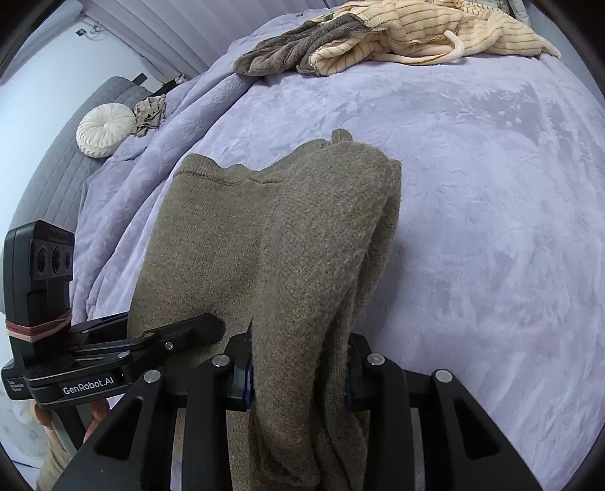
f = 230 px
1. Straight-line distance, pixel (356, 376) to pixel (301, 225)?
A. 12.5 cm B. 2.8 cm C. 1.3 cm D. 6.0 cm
D
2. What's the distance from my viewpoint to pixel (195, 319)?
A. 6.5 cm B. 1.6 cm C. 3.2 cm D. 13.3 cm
D
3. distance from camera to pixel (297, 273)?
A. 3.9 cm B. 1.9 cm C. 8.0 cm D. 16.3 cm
C
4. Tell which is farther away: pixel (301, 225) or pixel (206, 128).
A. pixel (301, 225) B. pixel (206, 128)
B
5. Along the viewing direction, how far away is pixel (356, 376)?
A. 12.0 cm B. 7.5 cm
B
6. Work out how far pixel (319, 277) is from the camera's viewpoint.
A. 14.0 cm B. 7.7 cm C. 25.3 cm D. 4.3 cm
B
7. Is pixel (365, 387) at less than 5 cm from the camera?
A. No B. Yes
A
